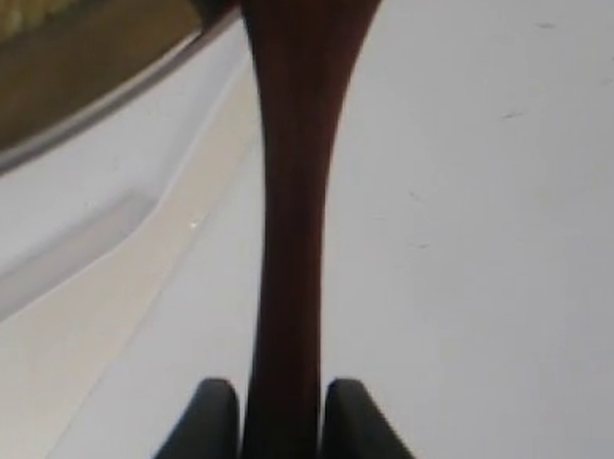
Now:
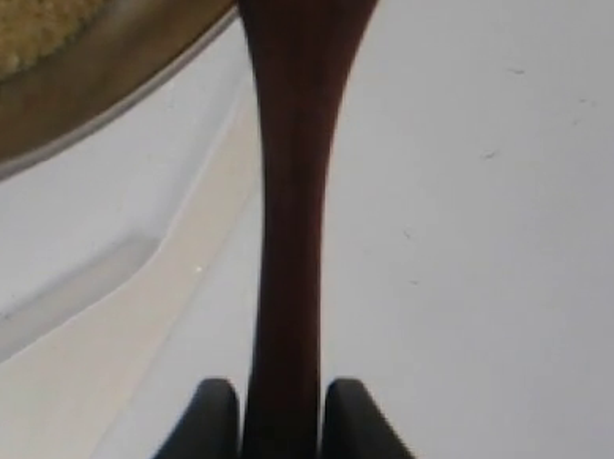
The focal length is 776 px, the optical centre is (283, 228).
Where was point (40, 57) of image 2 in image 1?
[48, 14]
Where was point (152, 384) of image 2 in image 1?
[143, 338]
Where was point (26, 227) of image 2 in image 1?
[17, 190]
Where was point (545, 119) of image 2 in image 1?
[574, 76]
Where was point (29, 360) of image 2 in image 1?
[19, 323]
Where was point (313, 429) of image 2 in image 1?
on the gripper
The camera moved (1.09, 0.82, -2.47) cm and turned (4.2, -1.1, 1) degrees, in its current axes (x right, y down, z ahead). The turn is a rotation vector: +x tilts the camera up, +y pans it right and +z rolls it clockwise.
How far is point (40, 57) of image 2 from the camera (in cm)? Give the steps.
Same point in image 1: (48, 14)
Lens distortion: small
Without the rotation = (48, 14) rotated by (-4.2, 1.1, -1) degrees = (65, 79)
Parallax in x = 65 - 40 = 25 px
Pixels from centre = 65 - 283 = -218 px
Depth = (focal length * move right - pixels from centre * move ahead) / parallax = (776 * 1.09 - (-218) * (-2.47)) / 25 = (845.84 - 538.46) / 25 = 307.38 / 25 = 12.3 cm
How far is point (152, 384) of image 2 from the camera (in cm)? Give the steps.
Same point in image 1: (143, 338)
Lens distortion: small
Without the rotation = (143, 338) rotated by (-4.2, 1.1, -1) degrees = (159, 399)
Parallax in y = 399 - 384 = 15 px
Pixels from centre = 399 - 228 = 171 px
Depth = (focal length * move down - pixels from centre * move ahead) / parallax = (776 * 0.82 - 171 * (-2.47)) / 15 = (636.32 - (-422.37)) / 15 = 1058.69 / 15 = 70.6 cm
